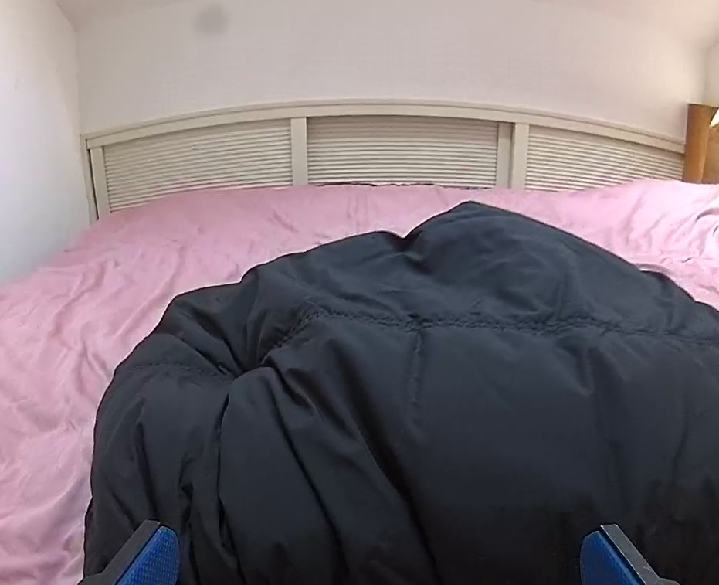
Range to the surface at 660,79 in cm?
Estimated at 134 centimetres.
How far back from the lens is the surface at 66,209 in cm?
133 centimetres from the camera.
Where along the depth axis is the surface at 635,552, counting from the camera in cm?
8 centimetres or so.
In this picture, how far from the camera is the surface at 500,195 in cm?
124 centimetres, roughly.
camera to the surface at 551,125 distance pls
Measure in cm.
145 centimetres.
What's the camera's distance to the surface at 625,405 in cm?
The depth is 19 centimetres.
At what distance from the camera does the surface at 73,499 appear in cm?
It's 28 centimetres away.
